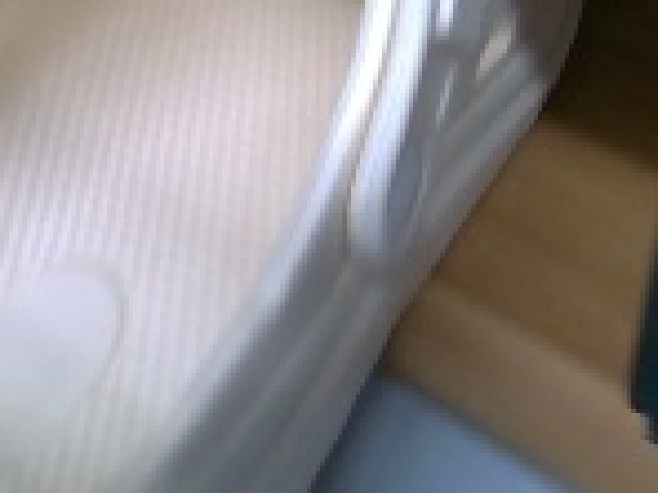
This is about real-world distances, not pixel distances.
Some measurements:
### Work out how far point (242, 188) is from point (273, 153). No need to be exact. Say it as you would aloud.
One centimetre

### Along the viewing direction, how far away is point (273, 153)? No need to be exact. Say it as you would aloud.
Twenty-one centimetres

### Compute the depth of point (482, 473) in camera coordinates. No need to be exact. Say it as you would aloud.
Twenty centimetres

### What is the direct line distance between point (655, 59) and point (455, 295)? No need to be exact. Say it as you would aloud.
Eight centimetres

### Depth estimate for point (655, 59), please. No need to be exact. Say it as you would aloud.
Twenty-five centimetres

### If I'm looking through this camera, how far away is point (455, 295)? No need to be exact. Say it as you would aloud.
Twenty-one centimetres

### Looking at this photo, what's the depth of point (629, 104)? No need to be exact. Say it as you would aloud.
Twenty-four centimetres

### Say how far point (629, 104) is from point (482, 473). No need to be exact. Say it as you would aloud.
Ten centimetres

